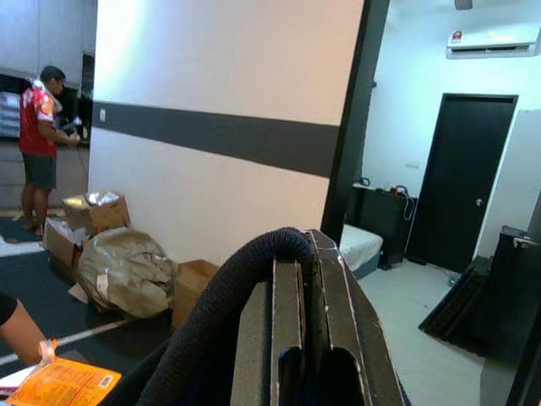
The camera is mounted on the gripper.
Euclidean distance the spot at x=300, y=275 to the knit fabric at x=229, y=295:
19 millimetres.
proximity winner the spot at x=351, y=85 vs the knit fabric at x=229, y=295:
The knit fabric at x=229, y=295.
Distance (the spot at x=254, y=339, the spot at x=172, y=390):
30 millimetres.
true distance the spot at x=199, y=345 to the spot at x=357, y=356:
41 millimetres.
